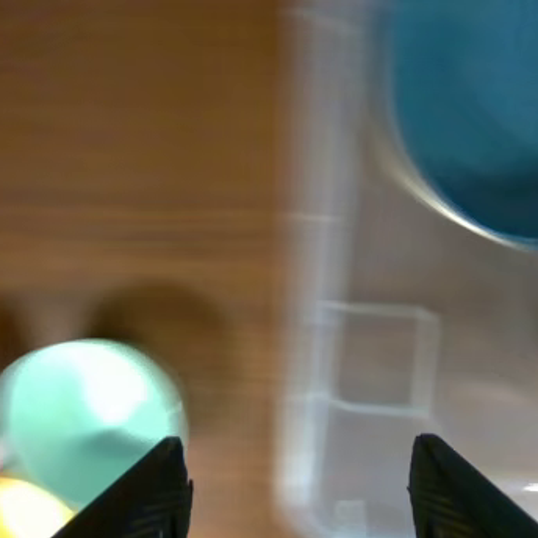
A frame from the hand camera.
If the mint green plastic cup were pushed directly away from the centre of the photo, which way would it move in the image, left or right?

Left.

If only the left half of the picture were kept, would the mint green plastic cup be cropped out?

No.

